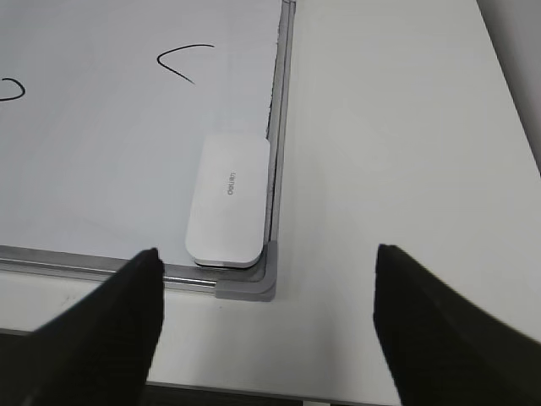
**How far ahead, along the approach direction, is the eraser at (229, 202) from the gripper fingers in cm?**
20.3

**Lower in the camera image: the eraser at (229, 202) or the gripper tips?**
the gripper tips

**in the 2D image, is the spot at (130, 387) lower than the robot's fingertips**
yes

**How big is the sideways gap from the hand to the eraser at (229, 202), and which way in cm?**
left by 2.8

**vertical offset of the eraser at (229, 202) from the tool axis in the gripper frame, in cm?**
down by 7.7

